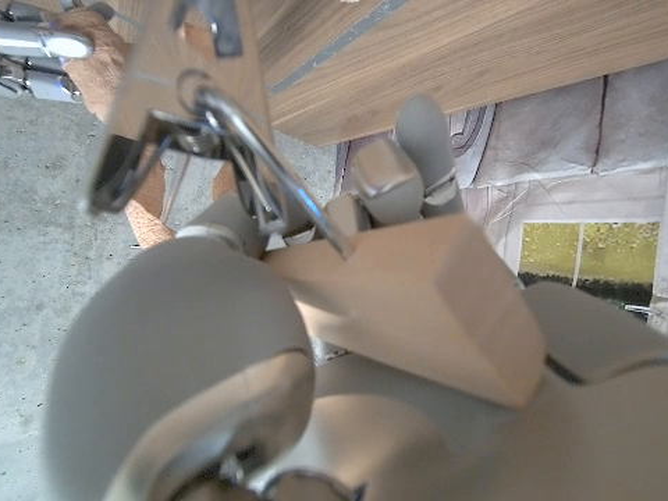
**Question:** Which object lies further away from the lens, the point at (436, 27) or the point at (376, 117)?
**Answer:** The point at (376, 117).

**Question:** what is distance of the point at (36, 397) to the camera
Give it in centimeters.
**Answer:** Roughly 67.5 centimeters.

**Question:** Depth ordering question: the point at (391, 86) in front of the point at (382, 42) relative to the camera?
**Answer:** No.

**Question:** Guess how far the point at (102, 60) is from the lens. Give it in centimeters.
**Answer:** Roughly 28.8 centimeters.

